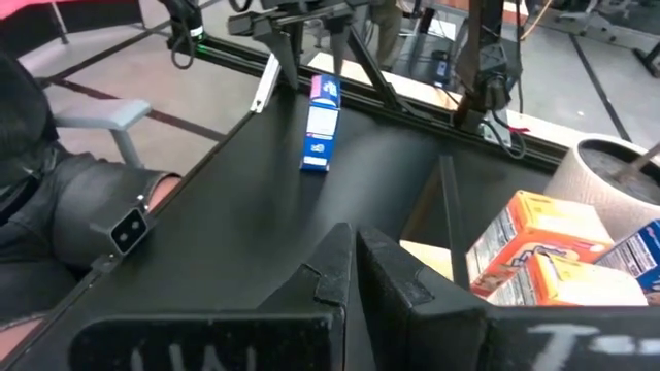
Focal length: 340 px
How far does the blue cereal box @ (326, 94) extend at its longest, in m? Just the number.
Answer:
0.140
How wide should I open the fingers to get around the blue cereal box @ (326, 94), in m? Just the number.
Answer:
0.041
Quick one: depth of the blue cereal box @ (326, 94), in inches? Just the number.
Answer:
17.9
